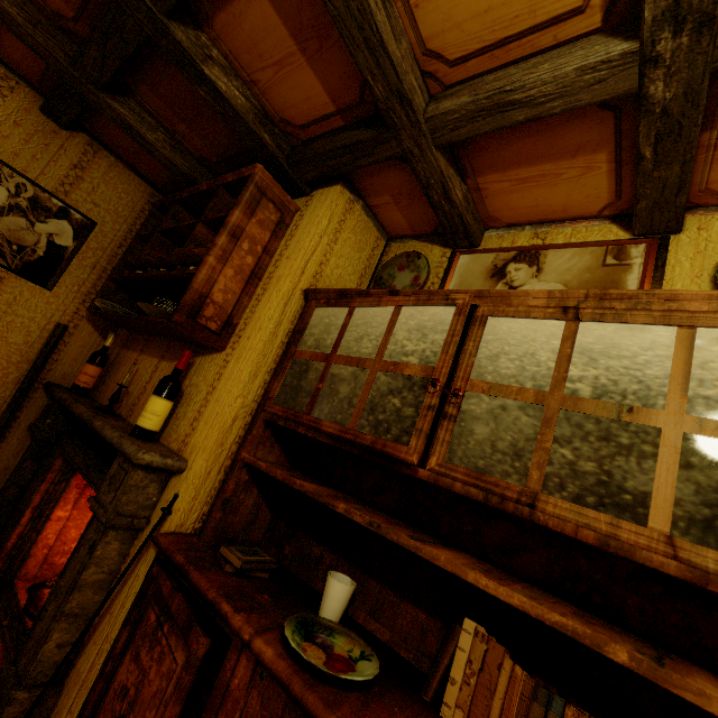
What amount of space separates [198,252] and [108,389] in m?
1.26

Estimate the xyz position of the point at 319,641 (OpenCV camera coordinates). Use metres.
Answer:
(-0.12, 0.86, 1.10)

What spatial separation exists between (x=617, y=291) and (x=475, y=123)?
835 millimetres

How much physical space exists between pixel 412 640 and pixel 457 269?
1683mm

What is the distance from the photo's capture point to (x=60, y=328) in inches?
99.8

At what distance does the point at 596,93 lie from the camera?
3.72 feet

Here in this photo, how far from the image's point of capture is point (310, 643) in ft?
3.49

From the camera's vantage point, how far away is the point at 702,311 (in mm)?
909

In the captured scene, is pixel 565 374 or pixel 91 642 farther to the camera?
pixel 91 642

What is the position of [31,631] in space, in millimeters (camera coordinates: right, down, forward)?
(-1457, 1212, 1600)

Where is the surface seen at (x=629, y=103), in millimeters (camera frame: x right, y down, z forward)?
(921, -868, 1221)

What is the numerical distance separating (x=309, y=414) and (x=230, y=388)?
47 centimetres

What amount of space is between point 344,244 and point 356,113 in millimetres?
630

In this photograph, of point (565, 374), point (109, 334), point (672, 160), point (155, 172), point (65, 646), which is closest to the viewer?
point (565, 374)

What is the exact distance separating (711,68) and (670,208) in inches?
19.7

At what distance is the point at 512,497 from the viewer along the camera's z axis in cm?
96

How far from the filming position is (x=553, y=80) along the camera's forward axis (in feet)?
3.75

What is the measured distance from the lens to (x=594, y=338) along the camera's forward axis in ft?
3.37

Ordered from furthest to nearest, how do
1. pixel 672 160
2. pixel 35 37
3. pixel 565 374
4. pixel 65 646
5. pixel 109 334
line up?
pixel 109 334 > pixel 35 37 > pixel 65 646 > pixel 672 160 > pixel 565 374

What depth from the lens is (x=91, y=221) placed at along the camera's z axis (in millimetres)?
2617

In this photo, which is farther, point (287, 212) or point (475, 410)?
point (287, 212)

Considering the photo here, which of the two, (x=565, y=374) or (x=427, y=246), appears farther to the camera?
(x=427, y=246)

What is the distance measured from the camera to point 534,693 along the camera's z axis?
91 cm
